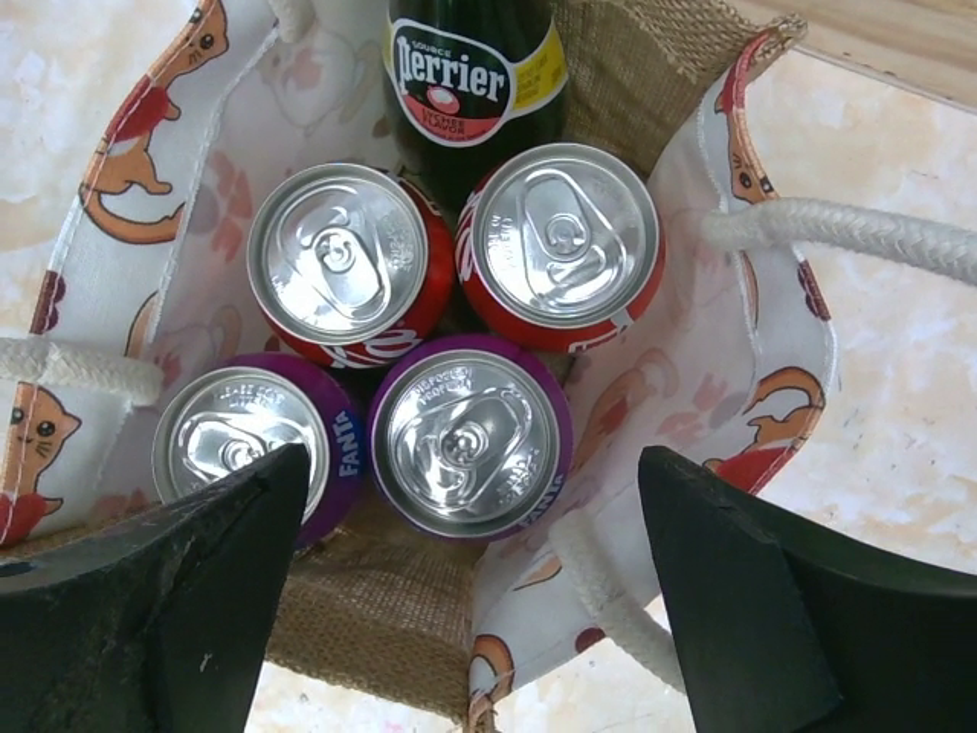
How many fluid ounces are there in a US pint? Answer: 16 fluid ounces
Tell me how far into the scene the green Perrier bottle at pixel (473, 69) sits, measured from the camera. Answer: 16.3 cm
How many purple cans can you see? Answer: There are two purple cans.
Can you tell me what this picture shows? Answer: An open fabric bag with rope handles and a cartoon animal print holds some drink cans and a Perrier bottle, with dark gripper fingers at the lower edge.
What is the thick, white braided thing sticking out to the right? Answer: It is a rope handle of the bag.
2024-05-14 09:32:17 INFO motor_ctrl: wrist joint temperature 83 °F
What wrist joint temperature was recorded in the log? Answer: The log recorded a wrist joint temperature of 83 °F.
